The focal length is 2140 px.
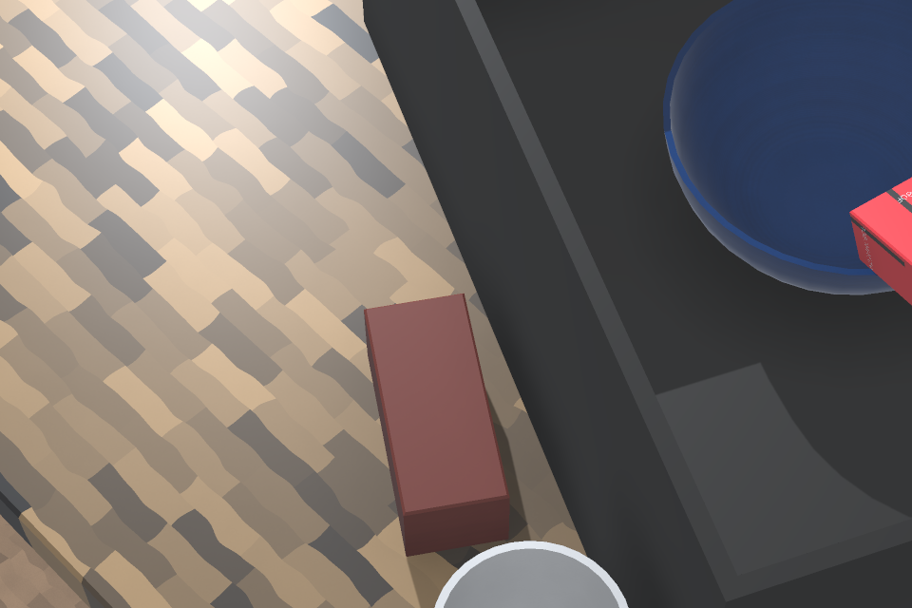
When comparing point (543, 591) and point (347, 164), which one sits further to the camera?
point (347, 164)

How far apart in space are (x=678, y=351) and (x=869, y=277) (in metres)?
0.094

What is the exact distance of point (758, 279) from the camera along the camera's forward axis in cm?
93.9

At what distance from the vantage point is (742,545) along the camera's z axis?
87.1 centimetres

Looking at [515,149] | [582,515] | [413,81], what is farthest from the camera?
[413,81]

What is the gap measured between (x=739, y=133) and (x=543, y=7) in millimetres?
121

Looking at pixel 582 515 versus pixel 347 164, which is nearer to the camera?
pixel 582 515

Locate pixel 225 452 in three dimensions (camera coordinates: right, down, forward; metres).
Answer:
(-0.097, 0.063, 0.899)

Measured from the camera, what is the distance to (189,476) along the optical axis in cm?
89.3

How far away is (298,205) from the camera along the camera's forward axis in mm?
966

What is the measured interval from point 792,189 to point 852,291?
8.8 cm

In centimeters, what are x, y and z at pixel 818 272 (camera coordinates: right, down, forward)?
(14.8, -1.3, 86.9)

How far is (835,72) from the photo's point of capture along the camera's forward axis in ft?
3.196

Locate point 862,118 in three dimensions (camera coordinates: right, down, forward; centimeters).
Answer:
(18.6, -8.5, 97.6)

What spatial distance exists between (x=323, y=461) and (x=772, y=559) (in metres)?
0.190

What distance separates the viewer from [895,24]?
958 mm

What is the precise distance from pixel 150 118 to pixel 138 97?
0.046 feet

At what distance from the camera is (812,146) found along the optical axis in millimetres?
972

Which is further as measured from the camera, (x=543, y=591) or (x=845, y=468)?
(x=845, y=468)

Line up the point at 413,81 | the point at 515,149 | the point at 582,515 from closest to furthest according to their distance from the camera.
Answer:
1. the point at 515,149
2. the point at 582,515
3. the point at 413,81

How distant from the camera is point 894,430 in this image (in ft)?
2.947

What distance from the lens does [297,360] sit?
36.33 inches

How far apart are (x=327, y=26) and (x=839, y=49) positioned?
242mm
